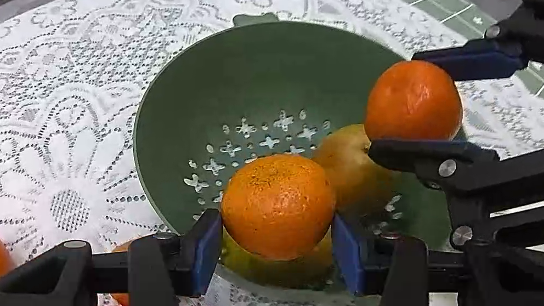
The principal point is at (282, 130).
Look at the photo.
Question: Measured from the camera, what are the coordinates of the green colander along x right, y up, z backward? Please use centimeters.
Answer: (-1.4, 2.5, -31.7)

